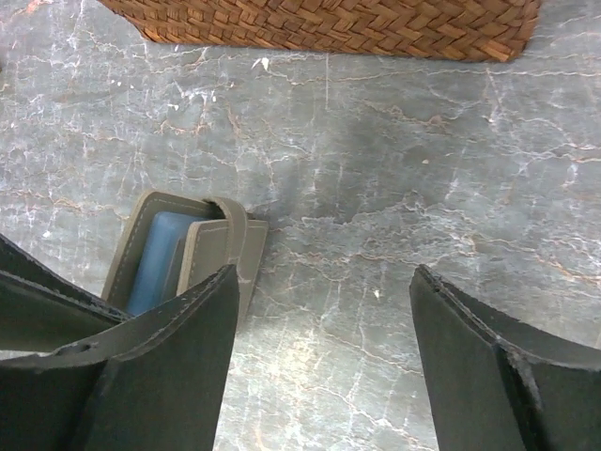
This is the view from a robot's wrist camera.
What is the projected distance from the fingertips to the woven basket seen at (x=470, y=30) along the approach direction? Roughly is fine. Approximately 0.11 metres.
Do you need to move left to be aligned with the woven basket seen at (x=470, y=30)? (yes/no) No
